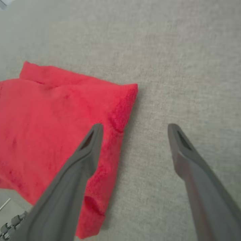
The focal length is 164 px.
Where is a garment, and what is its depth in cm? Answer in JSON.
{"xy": [47, 126], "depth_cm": 17.0}
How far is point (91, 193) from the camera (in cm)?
14.0
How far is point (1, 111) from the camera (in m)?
0.20
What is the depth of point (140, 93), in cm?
16.6
